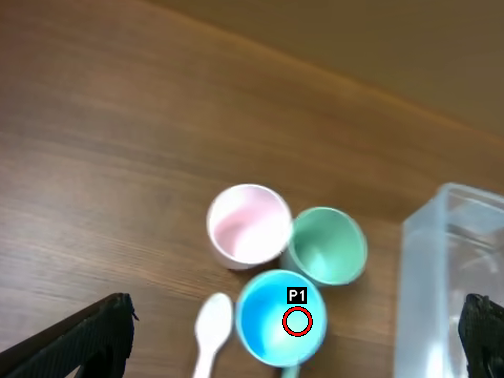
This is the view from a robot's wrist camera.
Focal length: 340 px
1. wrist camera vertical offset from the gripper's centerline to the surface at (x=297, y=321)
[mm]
Estimate: 180 millimetres down.
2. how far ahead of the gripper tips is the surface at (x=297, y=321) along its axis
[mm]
162 millimetres along the approach axis.
